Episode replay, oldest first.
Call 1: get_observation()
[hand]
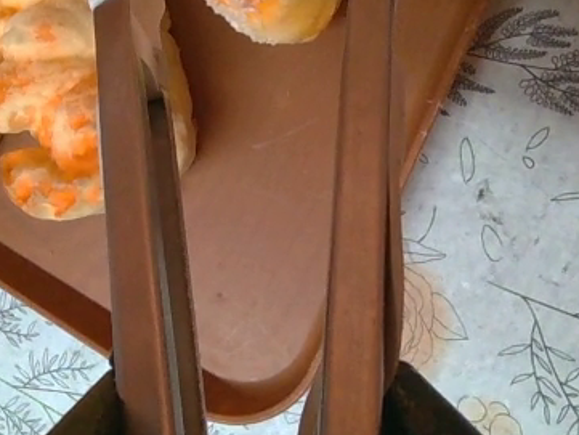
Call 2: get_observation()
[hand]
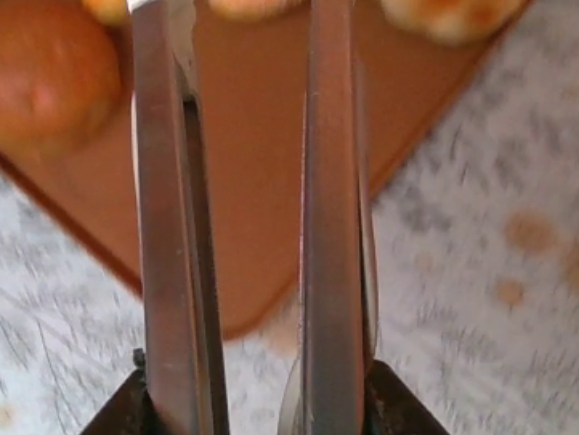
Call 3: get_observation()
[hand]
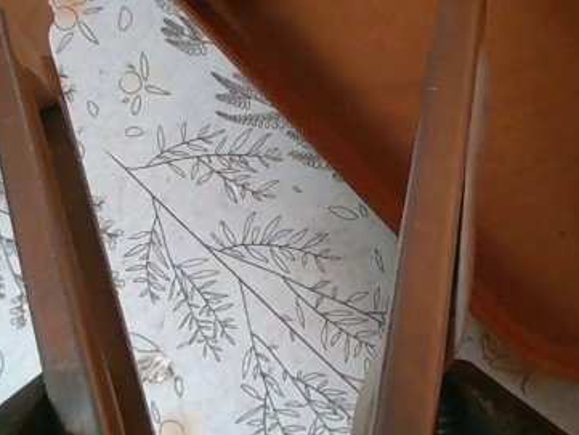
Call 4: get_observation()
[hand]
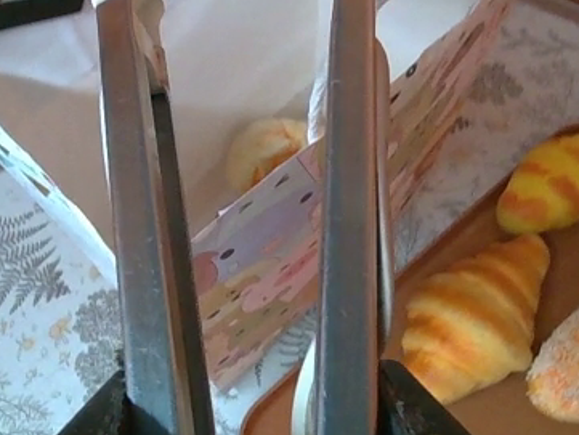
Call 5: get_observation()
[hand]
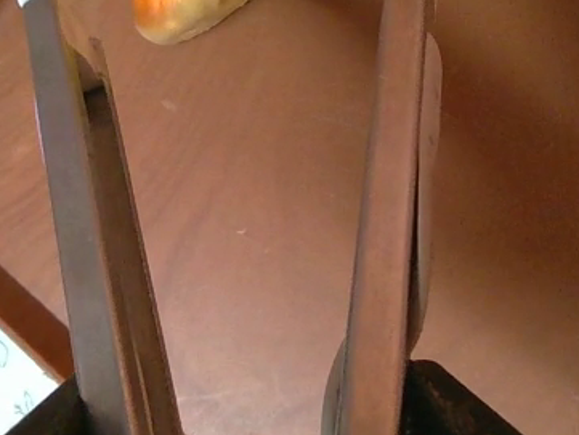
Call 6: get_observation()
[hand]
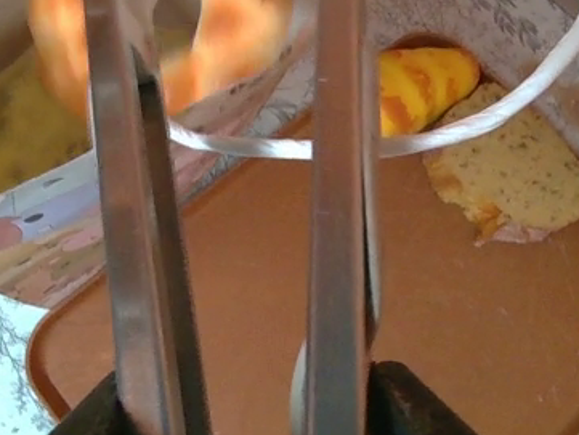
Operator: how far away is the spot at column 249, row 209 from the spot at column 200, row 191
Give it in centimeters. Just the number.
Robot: 3.5
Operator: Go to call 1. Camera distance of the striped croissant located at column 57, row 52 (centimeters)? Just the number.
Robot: 17.0
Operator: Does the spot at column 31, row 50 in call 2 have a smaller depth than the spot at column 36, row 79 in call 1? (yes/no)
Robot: No.
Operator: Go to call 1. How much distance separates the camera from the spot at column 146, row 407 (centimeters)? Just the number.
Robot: 7.4
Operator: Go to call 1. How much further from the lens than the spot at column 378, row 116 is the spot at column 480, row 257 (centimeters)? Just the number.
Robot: 9.7
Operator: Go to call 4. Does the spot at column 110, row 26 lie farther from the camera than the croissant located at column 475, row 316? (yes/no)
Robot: No.
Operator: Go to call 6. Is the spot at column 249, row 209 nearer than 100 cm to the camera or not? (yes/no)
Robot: Yes.
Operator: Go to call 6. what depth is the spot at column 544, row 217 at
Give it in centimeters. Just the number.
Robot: 42.3
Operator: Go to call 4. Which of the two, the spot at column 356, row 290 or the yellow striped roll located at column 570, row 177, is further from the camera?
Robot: yellow striped roll located at column 570, row 177
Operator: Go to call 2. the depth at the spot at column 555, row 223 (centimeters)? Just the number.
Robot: 36.9
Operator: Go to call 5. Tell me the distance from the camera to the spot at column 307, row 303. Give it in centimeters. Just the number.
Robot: 17.9
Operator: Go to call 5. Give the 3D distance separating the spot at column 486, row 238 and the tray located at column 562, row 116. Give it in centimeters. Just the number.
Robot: 3.7
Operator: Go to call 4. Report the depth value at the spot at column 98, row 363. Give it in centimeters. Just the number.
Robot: 47.4
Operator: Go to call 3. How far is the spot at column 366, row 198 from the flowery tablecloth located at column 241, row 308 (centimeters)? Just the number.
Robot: 5.2
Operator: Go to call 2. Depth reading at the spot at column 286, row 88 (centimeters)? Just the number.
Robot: 37.7
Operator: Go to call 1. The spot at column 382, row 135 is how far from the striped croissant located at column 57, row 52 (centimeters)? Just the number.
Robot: 12.0
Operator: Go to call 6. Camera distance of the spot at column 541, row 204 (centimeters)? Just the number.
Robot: 42.5
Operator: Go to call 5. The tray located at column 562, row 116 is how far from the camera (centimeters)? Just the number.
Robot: 16.6
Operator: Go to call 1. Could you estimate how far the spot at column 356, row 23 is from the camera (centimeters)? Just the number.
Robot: 9.4
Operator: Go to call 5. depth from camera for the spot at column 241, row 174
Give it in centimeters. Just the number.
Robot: 18.5
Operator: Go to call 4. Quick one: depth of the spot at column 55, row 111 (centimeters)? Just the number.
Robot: 25.1
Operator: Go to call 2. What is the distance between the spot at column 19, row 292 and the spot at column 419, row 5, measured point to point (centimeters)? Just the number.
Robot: 28.6
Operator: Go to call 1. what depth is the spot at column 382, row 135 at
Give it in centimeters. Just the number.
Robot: 8.7
